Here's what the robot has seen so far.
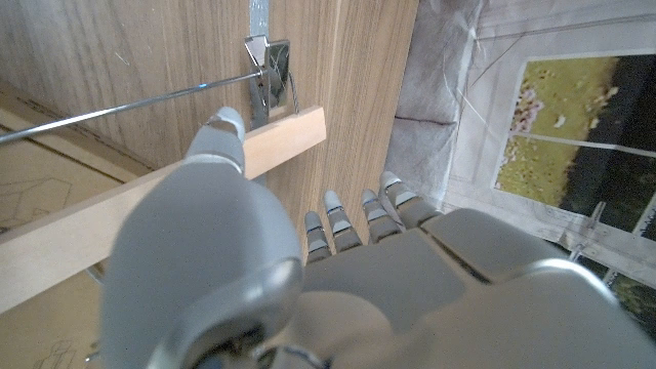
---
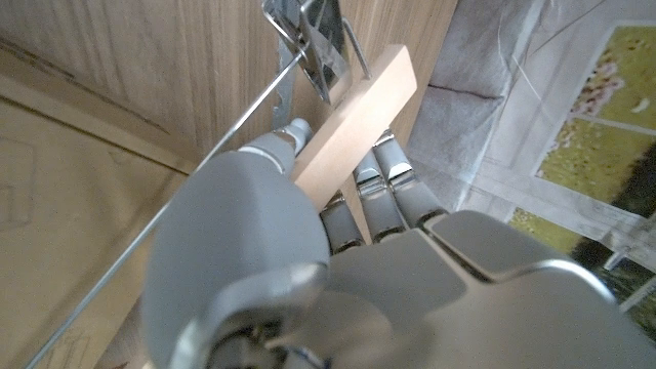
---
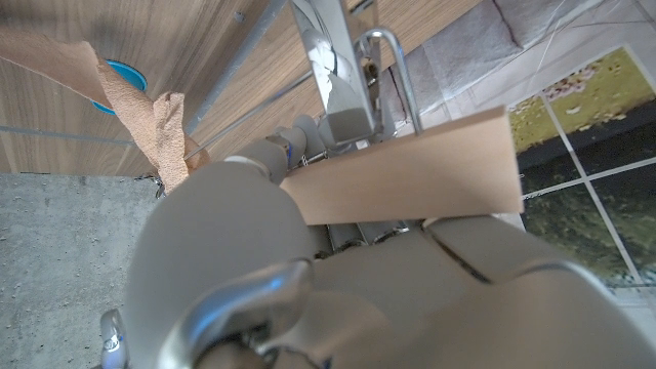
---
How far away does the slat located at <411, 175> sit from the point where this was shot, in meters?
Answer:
0.084 metres
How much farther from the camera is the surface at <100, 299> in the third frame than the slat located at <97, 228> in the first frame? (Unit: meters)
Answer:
0.472 metres
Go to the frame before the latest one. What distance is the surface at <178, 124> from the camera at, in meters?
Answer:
0.162 metres
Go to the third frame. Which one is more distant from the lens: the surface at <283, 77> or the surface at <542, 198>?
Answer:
the surface at <283, 77>
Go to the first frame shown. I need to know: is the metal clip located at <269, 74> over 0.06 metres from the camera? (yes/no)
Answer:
yes
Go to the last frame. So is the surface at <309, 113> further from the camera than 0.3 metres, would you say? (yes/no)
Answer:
yes
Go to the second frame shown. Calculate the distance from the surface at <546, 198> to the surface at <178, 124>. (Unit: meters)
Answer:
0.405 metres
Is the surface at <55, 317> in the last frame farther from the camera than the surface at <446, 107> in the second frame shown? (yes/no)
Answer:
yes
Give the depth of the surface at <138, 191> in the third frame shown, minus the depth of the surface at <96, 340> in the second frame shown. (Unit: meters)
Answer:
0.577 metres
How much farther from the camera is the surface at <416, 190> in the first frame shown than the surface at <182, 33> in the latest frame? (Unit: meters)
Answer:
0.096 metres
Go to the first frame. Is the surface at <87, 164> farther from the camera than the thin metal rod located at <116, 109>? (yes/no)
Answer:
no
